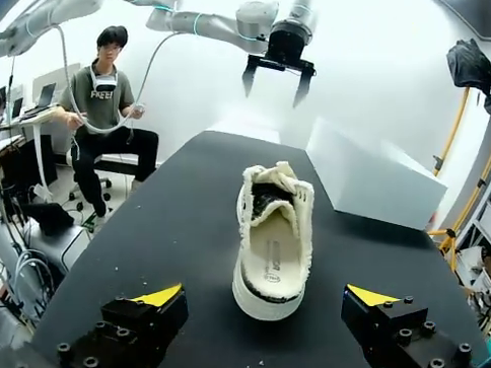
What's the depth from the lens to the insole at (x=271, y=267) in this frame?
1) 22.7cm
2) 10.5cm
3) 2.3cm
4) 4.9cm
1
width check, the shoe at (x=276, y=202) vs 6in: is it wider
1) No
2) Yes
1
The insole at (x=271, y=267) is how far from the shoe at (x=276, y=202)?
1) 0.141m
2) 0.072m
2
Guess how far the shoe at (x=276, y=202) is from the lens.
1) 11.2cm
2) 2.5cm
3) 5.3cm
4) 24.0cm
4
